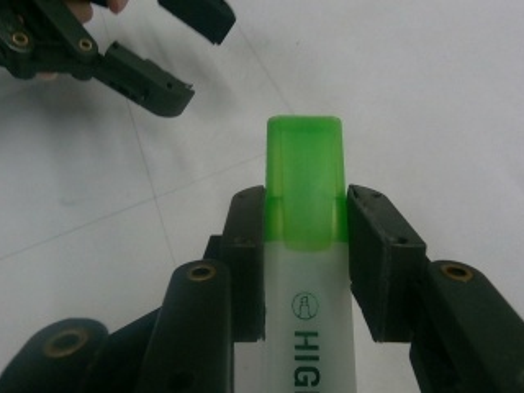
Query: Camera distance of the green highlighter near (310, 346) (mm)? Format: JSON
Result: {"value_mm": 74}
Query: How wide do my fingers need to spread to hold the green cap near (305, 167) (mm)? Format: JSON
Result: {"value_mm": 19}
